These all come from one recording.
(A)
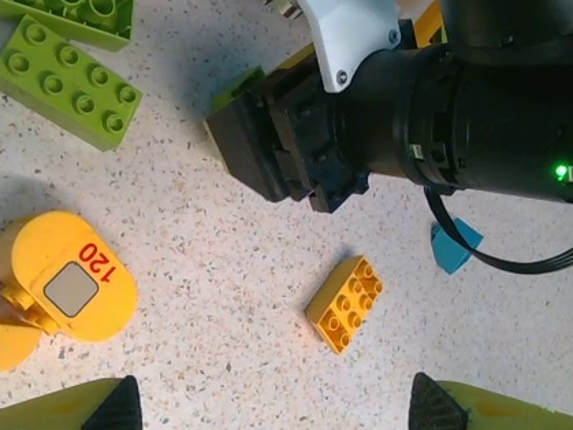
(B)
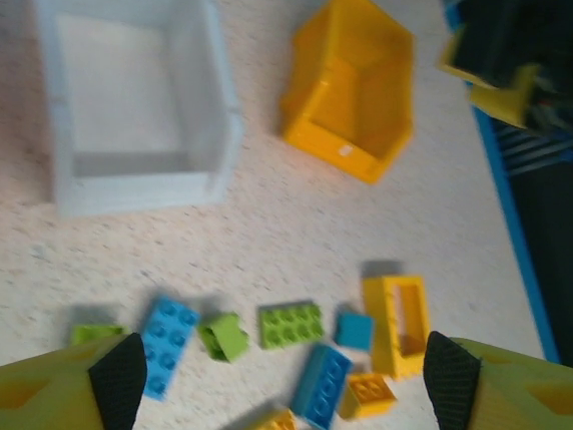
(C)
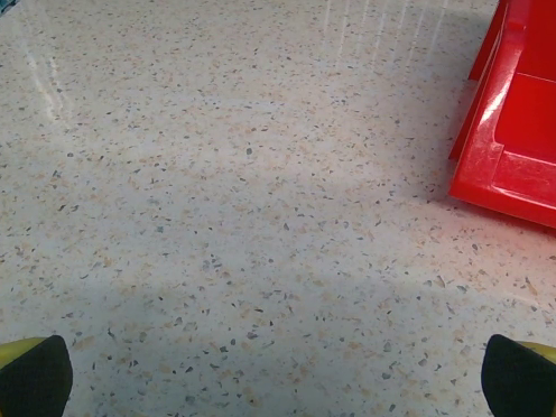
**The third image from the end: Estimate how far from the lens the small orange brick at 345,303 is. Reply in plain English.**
I'd estimate 35.8 centimetres.

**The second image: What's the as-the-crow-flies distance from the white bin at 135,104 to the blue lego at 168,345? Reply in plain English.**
About 19.3 centimetres apart.

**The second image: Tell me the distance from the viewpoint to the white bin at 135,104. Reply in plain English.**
About 31.9 centimetres from the camera.

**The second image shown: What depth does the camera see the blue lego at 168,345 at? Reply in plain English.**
About 27.2 centimetres.

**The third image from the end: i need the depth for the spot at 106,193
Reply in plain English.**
Roughly 26.9 centimetres.

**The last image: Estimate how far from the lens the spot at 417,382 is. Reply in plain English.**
Depth: 16.4 centimetres.

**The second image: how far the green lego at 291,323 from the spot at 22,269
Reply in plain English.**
Roughly 20.9 centimetres in a straight line.

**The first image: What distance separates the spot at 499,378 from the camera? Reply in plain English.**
That's 53.0 centimetres.

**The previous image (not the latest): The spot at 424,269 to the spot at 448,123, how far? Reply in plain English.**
Roughly 25.2 centimetres in a straight line.

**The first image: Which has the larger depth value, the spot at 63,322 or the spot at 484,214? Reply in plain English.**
The spot at 484,214, by depth.

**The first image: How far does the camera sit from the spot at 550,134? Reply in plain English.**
Roughly 17.6 centimetres.

